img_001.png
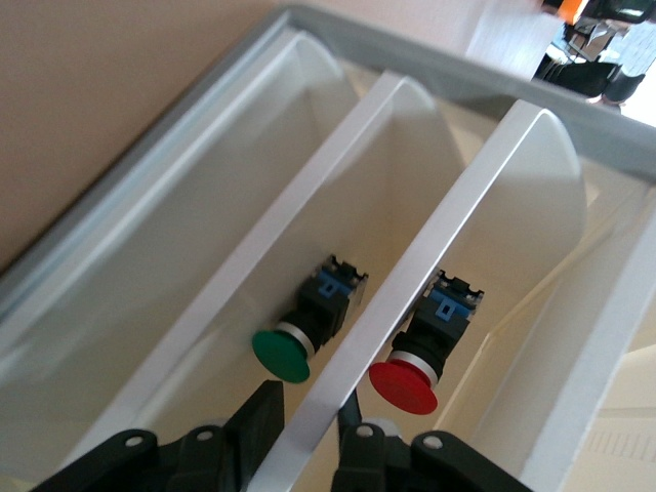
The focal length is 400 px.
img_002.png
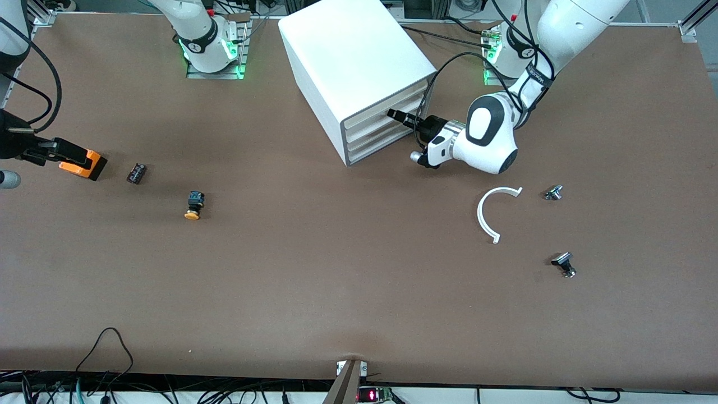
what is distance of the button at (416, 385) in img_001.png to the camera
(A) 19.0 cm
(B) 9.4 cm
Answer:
A
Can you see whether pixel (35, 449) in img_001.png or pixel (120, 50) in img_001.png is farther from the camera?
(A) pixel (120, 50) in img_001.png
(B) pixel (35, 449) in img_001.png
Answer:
B
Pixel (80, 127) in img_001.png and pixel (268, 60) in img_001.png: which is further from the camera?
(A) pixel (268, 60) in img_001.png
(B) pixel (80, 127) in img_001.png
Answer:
A
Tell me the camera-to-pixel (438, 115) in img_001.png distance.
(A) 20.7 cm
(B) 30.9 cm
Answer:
A
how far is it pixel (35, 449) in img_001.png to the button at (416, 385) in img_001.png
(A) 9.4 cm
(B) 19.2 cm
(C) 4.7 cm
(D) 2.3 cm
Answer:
B
